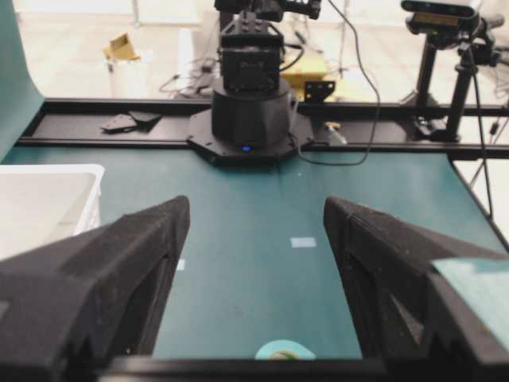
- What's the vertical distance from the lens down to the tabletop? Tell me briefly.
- It's 14.9 inches up.
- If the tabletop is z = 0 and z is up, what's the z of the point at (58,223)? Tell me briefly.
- Its height is 2.0 inches.
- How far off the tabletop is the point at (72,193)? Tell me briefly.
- It's 3.3 inches up.
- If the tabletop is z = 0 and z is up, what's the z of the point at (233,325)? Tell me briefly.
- Its height is 0.0 inches.
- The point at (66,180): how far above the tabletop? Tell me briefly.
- It's 4.0 inches up.
